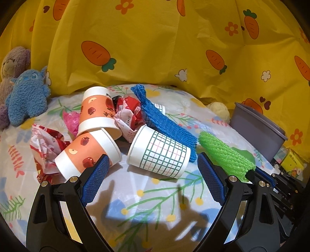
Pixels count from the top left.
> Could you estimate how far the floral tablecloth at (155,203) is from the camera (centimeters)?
The floral tablecloth at (155,203) sits about 13.1cm away.
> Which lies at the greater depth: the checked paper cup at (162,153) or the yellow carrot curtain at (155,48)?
The yellow carrot curtain is the more distant one.
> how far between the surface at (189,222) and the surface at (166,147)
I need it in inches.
~4.4in
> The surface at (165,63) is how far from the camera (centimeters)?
It's roughly 39.1cm from the lens.
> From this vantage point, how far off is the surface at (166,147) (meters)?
The surface at (166,147) sits about 0.150m away.
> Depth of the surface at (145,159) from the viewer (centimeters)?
Somewhere near 14.4cm.
